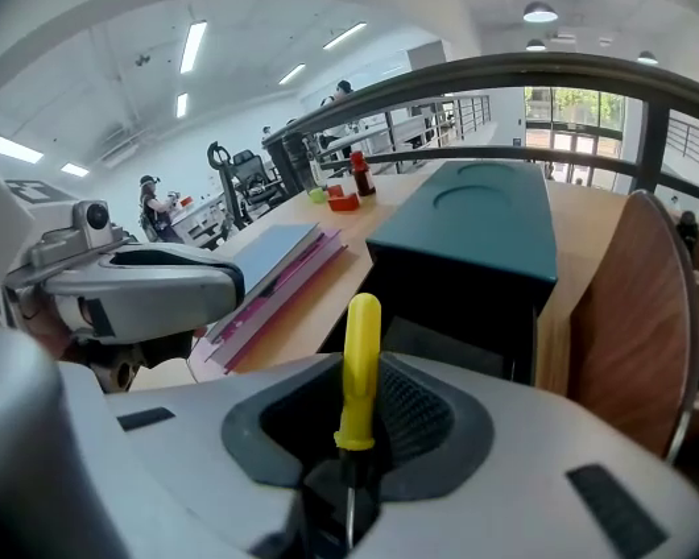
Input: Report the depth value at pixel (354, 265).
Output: 0.272 meters
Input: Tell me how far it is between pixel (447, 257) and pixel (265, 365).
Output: 0.205 meters
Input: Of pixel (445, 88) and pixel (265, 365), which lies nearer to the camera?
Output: pixel (265, 365)
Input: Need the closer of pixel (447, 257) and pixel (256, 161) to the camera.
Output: pixel (447, 257)
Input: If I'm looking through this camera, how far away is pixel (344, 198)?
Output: 0.407 meters
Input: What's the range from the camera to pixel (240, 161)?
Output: 2.562 meters
